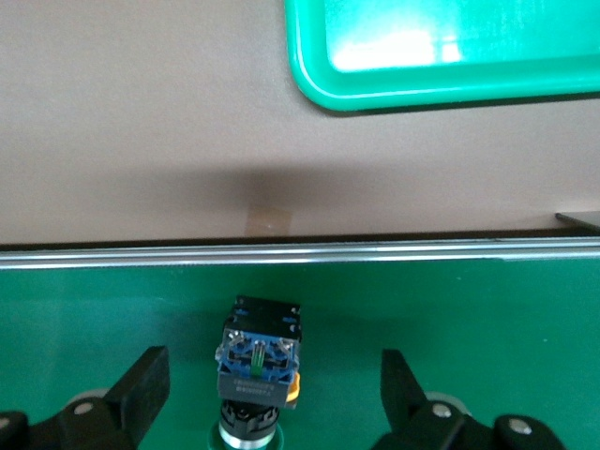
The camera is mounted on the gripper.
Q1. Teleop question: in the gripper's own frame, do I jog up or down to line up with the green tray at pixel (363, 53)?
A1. In the tool frame, the vertical direction toward the green tray at pixel (363, 53) is up.

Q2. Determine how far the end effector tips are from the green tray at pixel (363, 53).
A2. From the fingertips, the distance to the green tray at pixel (363, 53) comes to 17.4 cm.

